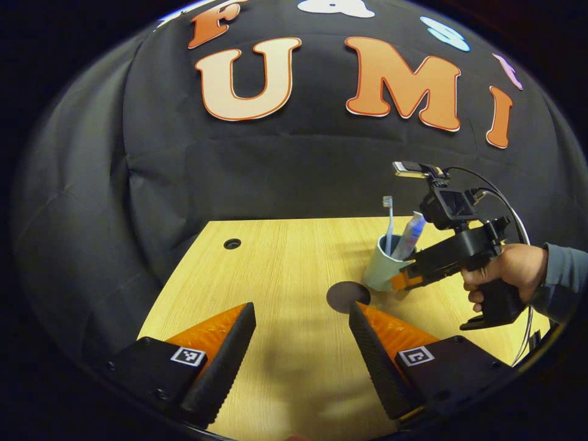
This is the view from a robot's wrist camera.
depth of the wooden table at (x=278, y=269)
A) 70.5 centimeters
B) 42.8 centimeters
B)
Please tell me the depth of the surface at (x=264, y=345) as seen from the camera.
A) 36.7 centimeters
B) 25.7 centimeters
B)
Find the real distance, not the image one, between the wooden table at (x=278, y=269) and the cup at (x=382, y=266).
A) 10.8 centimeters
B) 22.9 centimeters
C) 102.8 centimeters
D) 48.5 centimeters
B)
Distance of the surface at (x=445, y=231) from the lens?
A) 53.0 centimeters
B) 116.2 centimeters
A)
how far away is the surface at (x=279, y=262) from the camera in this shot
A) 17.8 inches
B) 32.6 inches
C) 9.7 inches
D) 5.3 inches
A)
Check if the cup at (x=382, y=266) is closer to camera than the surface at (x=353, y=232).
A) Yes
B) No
A)
